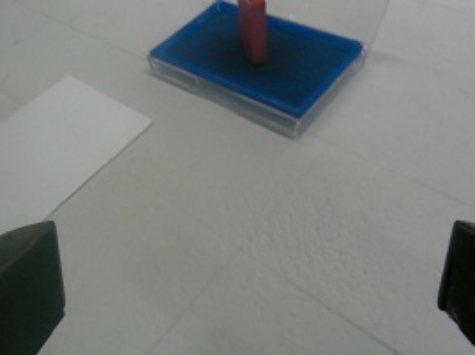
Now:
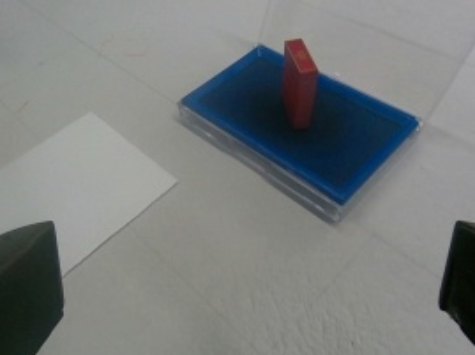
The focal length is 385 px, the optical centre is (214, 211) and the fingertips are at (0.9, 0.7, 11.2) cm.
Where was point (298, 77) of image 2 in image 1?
[249, 10]
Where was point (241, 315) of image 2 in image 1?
[217, 219]
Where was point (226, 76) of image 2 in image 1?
[190, 29]
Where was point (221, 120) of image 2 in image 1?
[188, 65]
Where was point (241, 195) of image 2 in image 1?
[211, 126]
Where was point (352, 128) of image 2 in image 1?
[304, 57]
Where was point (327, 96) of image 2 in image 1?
[280, 33]
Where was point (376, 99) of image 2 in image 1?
[324, 32]
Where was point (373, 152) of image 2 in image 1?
[324, 74]
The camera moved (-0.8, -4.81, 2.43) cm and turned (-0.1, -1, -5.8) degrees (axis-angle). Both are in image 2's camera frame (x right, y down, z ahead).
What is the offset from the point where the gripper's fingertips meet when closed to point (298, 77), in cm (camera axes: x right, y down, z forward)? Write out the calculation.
Match in image 1: (249, 10)
Lens distortion: small
Corrected for the turn = (249, 10) rotated by (0.1, 1, 5.8) degrees = (276, 14)
Disparity in y = 14 - 77 = -63 px
Pixels from centre = 14 - 211 = -197 px
Depth = (focal length * move down - pixels from centre * move ahead) / disparity = (385 * (-4.81) - (-197) * 2.43) / (-63) = (-1851.85 - (-478.71)) / (-63) = -1373.14 / (-63) = 21.8 cm
Right of the camera = (x - centre x) * depth / focal length = (298 - 214) * 21.8 / 385 = 4.8 cm
Down from the camera = (y - centre y) * depth / focal length = (77 - 211) * 21.8 / 385 = -7.6 cm
From the fingertips = (right, down, depth) - fingertips = (4.8, -7.6, 21.8) - (0.9, 0.7, 11.2) = (3.9, -8.3, 10.6) cm
Between the fingers? no
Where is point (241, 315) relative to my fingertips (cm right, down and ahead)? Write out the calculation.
Match in image 1: (217, 219)
Lens distortion: small
Corrected for the turn = (217, 219) rotated by (0.1, 1, 5.8) degrees = (223, 219)
Disparity in y = 219 - 315 = -96 px
Pixels from centre = 219 - 211 = 8 px
Depth = (focal length * move down - pixels from centre * move ahead) / disparity = (385 * (-4.81) - 8 * 2.43) / (-96) = (-1851.85 - 19.44) / (-96) = -1871.29 / (-96) = 19.5 cm
Right of the camera = (x - centre x) * depth / focal length = (241 - 214) * 19.5 / 385 = 1.4 cm
Down from the camera = (y - centre y) * depth / focal length = (315 - 211) * 19.5 / 385 = 5.3 cm
From the fingertips = (right, down, depth) - fingertips = (1.4, 5.3, 19.5) - (0.9, 0.7, 11.2) = (0.5, 4.6, 8.3) cm
Between the fingers? no
